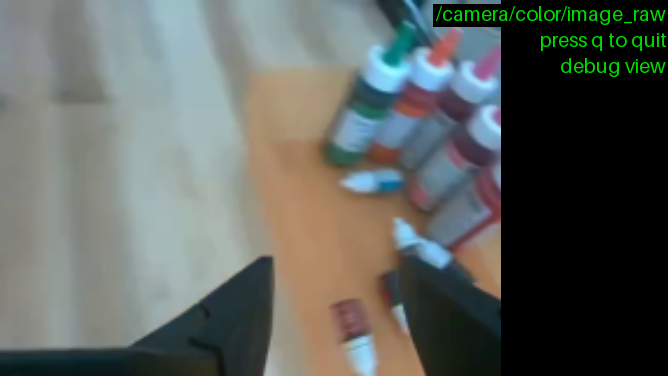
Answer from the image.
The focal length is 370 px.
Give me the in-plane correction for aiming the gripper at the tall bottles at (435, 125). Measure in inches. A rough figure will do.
4 in right and 1 in up
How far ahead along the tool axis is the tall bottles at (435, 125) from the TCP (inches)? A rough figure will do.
around 7 in
